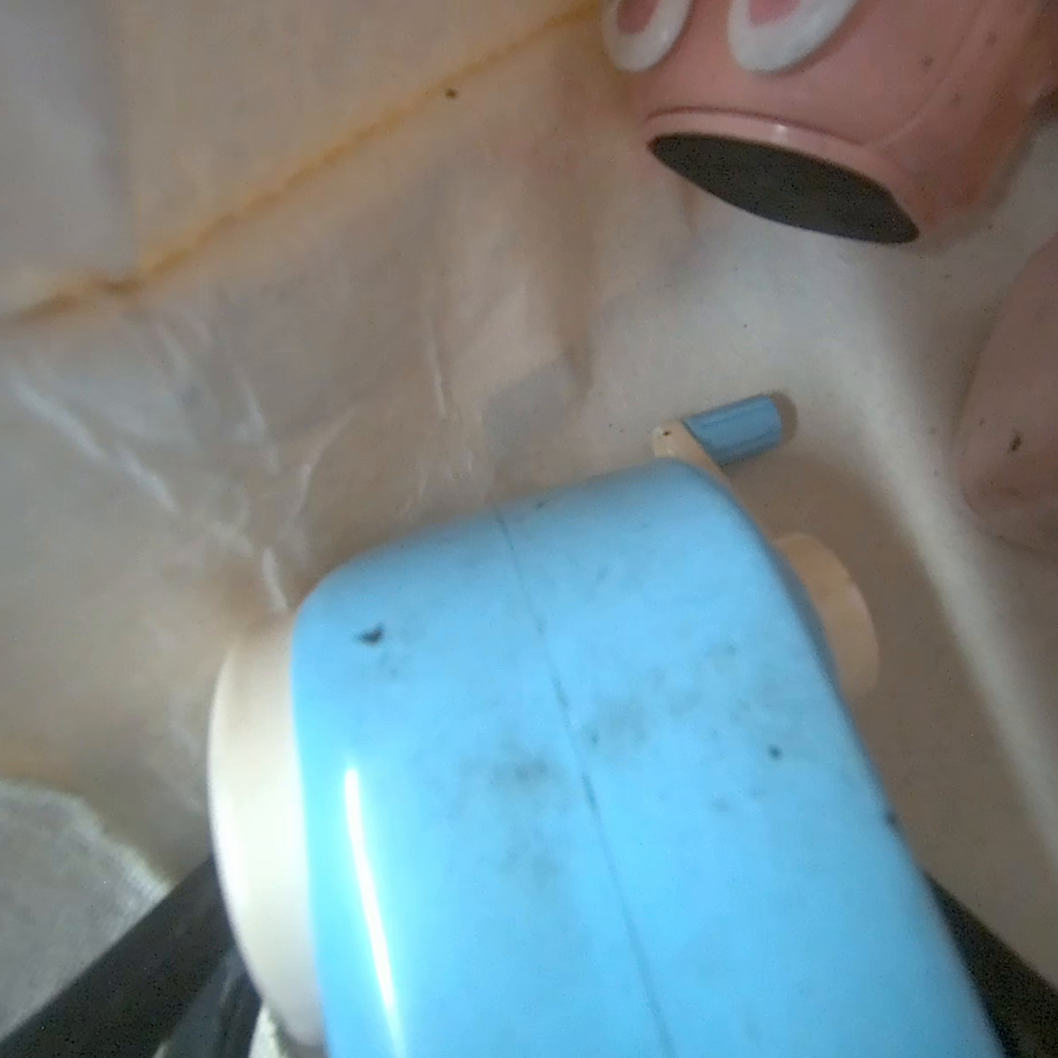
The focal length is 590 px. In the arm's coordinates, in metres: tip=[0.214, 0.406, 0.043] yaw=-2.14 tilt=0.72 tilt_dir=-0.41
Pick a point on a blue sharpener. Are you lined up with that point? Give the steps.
Blue sharpener: at (609, 778)
Going straight down, the gripper lands at: (551, 858)
Gap right in the picture ≈ 0.012 m
Gap up in the picture ≈ 0.017 m
Picture right, in the arm's axes = (cos(yaw), sin(yaw)) = (cos(-2.14), sin(-2.14)) = (-0.539, -0.842)
Picture up, in the arm's axes = (-sin(yaw), cos(yaw)) = (0.842, -0.539)
Move = gap right × picture right + gap up × picture up = 0.012 × (-0.539, -0.842) + 0.017 × (0.842, -0.539) = (0.008, -0.019) m
Goal = tip + move = (0.214, 0.406) + (0.008, -0.019) = (0.222, 0.387) m
Length of the move = √(0.008² + (-0.019)²) = 0.021 m
Lined up (within 0.02 m)? 0.021 ≥ 0.02, so no
